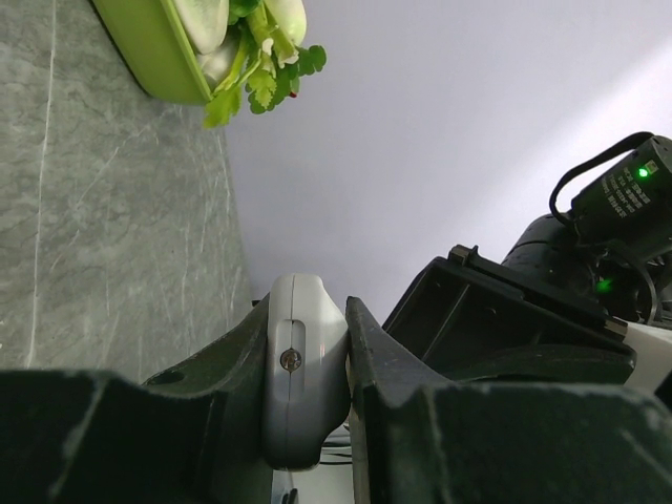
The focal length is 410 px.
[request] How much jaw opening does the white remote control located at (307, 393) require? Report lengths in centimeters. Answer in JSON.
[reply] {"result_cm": 2.0}
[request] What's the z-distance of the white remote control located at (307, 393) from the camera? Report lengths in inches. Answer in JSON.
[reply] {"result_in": 3.7}
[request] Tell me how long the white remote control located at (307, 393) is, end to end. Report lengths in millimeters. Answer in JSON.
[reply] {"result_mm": 46}
